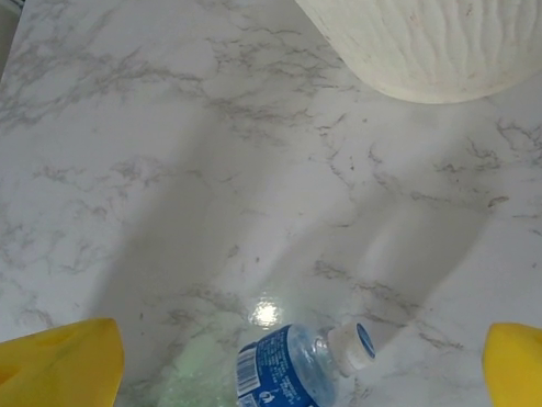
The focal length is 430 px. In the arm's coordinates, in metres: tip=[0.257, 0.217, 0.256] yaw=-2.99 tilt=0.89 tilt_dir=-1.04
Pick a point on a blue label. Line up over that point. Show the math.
Blue label: pixel (279, 388)
Going straight down, the gripper lands at: (452, 346)
Error right in the image: about -0.100 m
Error up in the image: about -0.025 m
Image right, in the arm's axes = (cos(yaw), sin(yaw)) = (cos(-2.99), sin(-2.99)) = (-0.989, -0.151)
Image up, in the arm's axes = (-sin(yaw), cos(yaw)) = (0.151, -0.989)
Move = error right * image right + error up * image up = -0.100 * (-0.989, -0.151) + (-0.025) * (0.151, -0.989) = (0.095, 0.040) m
New position = tip + move = (0.257, 0.217) + (0.095, 0.040) = (0.352, 0.257) m
Distance to move = sqrt(0.095^2 + 0.040^2) = 0.103 m
Lined up before moving (within 0.02 m)? 0.103 >= 0.02, so no
